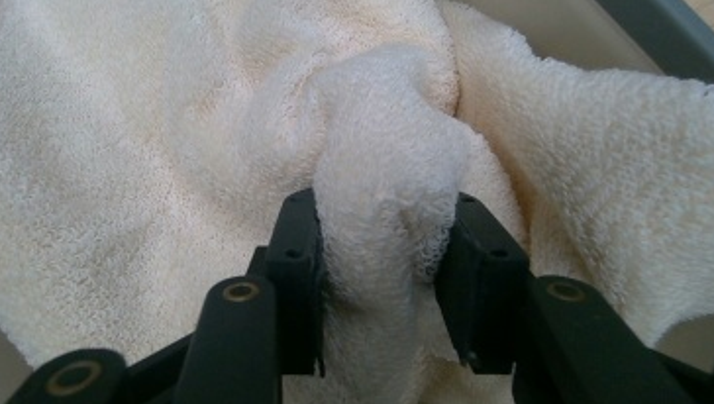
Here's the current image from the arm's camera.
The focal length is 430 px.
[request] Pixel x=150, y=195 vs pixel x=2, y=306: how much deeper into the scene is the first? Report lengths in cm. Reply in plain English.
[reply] Relative to the camera, pixel x=150, y=195 is deeper than pixel x=2, y=306 by 2.1 centimetres.
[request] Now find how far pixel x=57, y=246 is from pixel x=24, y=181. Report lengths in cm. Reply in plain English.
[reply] The real-world distance between pixel x=24, y=181 and pixel x=57, y=246 is approximately 1.9 centimetres.
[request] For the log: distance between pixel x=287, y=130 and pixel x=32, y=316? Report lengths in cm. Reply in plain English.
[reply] Measured in 3D, the distance from pixel x=287, y=130 to pixel x=32, y=316 is 7.6 centimetres.
